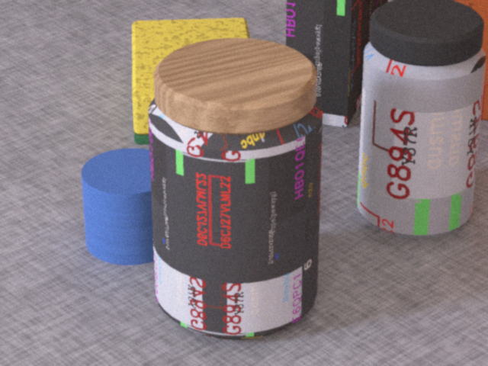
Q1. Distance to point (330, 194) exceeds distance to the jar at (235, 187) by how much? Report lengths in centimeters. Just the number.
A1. 16.5

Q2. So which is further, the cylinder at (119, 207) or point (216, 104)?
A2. cylinder at (119, 207)

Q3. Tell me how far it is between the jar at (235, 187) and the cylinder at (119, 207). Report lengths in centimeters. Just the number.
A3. 10.4

